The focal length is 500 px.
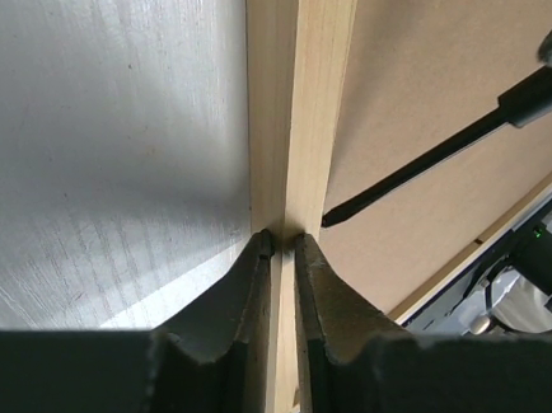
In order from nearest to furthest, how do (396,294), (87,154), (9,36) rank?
(9,36), (87,154), (396,294)

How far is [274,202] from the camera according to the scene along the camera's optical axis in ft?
0.445

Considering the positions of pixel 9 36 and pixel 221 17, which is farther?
pixel 221 17

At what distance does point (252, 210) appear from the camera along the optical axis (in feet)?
0.497

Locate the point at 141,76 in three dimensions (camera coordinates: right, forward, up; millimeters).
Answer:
(-26, 96, 25)

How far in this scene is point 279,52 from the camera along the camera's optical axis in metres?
0.102

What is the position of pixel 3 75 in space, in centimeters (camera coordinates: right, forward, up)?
(-4.3, 7.8, 2.0)

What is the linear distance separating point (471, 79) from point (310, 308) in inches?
5.39

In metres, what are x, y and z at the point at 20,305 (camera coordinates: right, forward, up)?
(-0.058, 0.116, -0.022)

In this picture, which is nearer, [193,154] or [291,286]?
[193,154]

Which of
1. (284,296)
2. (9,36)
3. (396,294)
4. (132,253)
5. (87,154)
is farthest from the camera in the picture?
(396,294)

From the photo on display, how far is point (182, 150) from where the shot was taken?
0.117 m

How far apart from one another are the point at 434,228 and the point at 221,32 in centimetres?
22.8

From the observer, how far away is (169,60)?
0.098 meters

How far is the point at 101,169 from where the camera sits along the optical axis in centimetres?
10.4

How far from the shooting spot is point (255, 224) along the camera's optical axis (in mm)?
156

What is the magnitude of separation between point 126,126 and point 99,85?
0.012 m

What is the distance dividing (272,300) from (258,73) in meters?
0.077

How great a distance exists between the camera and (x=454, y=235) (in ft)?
1.130

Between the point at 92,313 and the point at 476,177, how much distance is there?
0.234 metres

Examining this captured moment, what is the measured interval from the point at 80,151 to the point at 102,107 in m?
0.010

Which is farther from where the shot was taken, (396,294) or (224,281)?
(396,294)

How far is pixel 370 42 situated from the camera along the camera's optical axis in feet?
0.443
